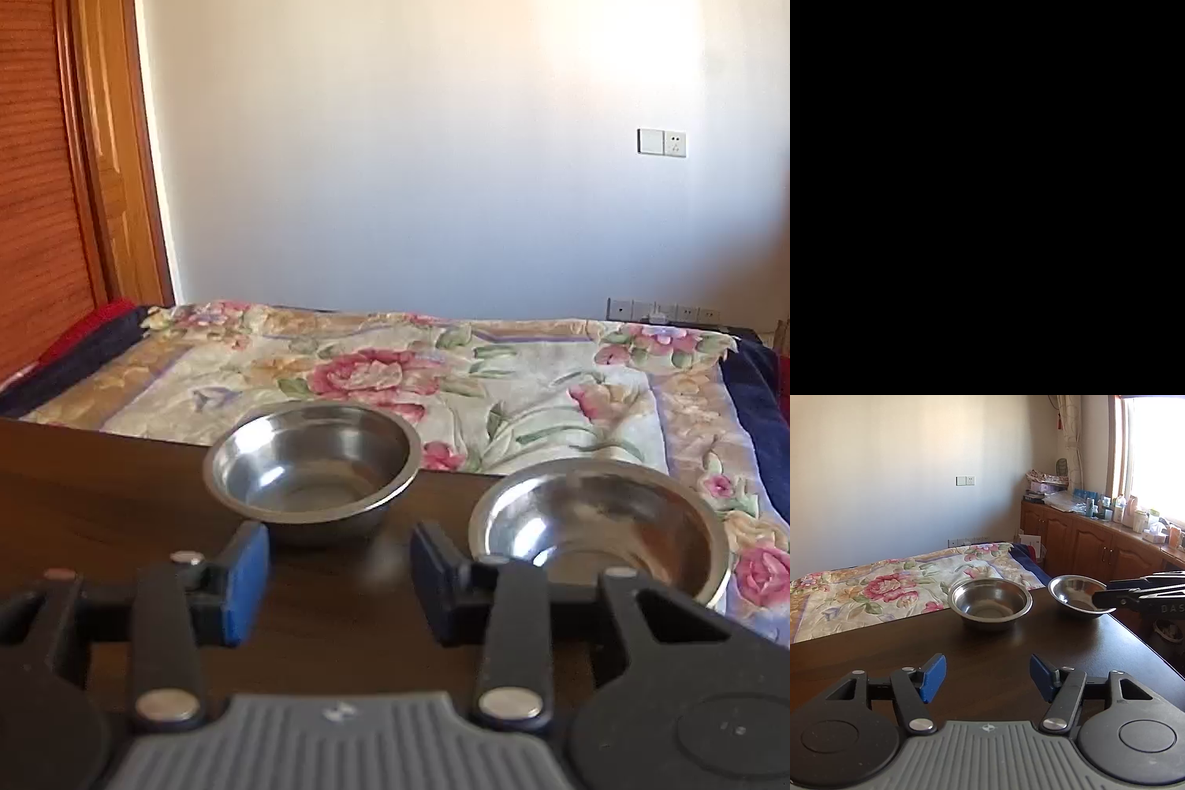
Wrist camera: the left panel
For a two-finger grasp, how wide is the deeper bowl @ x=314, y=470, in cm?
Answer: 12.0 cm
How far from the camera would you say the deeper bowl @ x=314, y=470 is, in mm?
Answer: 383 mm
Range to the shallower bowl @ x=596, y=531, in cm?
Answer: 28.8 cm
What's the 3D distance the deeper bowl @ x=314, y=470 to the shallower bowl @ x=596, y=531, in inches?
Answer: 7.2 in
